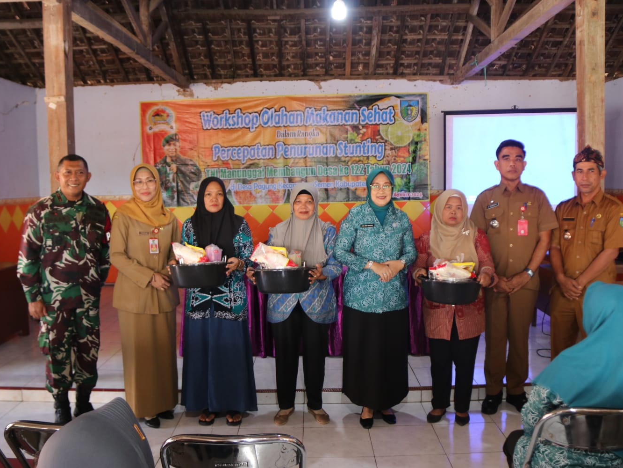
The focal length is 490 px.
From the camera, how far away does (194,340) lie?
9.17ft

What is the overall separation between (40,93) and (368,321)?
20.6ft

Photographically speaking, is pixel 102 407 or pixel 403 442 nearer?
pixel 102 407

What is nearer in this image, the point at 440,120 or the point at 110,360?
the point at 110,360

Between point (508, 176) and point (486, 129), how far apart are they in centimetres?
378

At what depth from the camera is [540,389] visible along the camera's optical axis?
5.50 feet

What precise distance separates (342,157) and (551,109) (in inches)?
108

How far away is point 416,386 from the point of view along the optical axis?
3245 millimetres

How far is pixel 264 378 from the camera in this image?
352cm

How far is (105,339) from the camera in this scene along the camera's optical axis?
4.49 metres

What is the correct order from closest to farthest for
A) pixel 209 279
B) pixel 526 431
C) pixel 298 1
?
pixel 526 431 < pixel 209 279 < pixel 298 1

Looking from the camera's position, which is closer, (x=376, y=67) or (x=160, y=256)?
(x=160, y=256)

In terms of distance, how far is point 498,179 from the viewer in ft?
21.0

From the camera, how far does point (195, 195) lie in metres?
6.40

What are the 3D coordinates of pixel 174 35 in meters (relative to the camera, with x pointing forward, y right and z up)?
(5.94, -1.67, 2.41)

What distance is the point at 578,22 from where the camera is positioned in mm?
3239

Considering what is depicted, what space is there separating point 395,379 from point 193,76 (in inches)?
207

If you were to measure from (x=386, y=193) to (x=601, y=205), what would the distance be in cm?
131

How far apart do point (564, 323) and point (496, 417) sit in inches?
27.5

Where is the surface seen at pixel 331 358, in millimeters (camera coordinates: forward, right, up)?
(3836, 157, -972)

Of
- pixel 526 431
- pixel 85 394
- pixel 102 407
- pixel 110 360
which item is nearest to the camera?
pixel 102 407

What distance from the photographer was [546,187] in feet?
20.8

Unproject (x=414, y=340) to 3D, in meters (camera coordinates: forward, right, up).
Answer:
(3.71, 0.78, -0.81)
